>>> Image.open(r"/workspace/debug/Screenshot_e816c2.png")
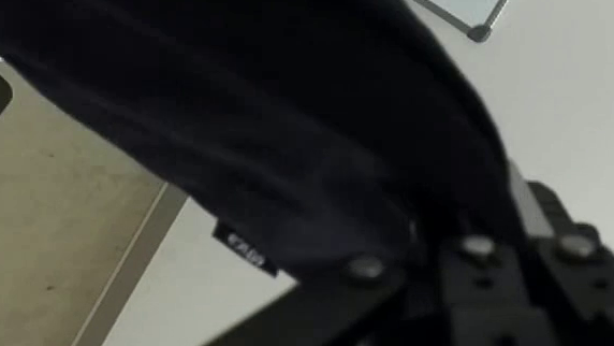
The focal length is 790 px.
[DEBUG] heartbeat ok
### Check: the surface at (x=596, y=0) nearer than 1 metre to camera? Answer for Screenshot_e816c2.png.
No.

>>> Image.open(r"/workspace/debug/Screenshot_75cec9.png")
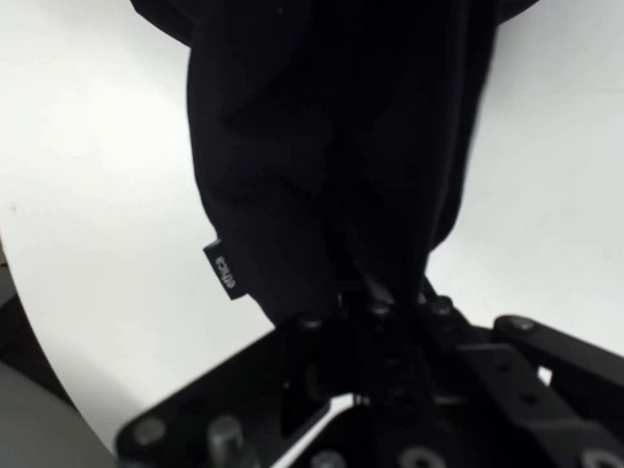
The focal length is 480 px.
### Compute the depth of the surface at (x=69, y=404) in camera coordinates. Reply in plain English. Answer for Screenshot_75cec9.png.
The surface at (x=69, y=404) lies at roughly 0.63 metres from the camera.

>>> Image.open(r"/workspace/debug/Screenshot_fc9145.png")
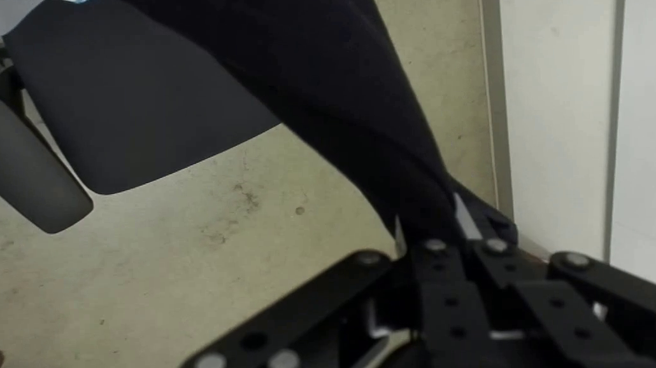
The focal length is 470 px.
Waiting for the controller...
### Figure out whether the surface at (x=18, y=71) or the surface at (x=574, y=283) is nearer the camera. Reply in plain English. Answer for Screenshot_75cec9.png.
Between the surface at (x=574, y=283) and the surface at (x=18, y=71), the one closer to the camera is the surface at (x=18, y=71).

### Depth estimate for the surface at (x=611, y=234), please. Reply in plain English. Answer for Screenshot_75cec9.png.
The surface at (x=611, y=234) has a depth from the camera of 0.36 metres.

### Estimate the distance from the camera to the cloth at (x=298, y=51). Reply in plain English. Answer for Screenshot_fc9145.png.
The cloth at (x=298, y=51) sits 0.12 metres from the camera.

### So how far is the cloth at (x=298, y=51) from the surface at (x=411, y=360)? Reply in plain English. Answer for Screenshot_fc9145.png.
The Euclidean distance from the cloth at (x=298, y=51) to the surface at (x=411, y=360) measures 0.08 metres.

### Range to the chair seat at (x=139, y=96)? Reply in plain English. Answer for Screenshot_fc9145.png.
Judging by eye, the chair seat at (x=139, y=96) is 0.94 metres from the camera.

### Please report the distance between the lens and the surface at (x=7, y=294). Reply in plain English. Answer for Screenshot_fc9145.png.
The camera sees the surface at (x=7, y=294) at a depth of 1.44 metres.

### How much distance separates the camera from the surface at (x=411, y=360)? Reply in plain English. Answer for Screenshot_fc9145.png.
In camera coordinates, the surface at (x=411, y=360) has a depth of 0.09 metres.

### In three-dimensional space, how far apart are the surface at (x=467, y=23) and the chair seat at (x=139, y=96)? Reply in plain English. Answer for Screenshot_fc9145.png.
The surface at (x=467, y=23) and the chair seat at (x=139, y=96) sit about 1.45 metres from each other.

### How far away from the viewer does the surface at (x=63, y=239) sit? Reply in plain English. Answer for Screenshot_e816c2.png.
The surface at (x=63, y=239) is at a depth of 2.24 metres.

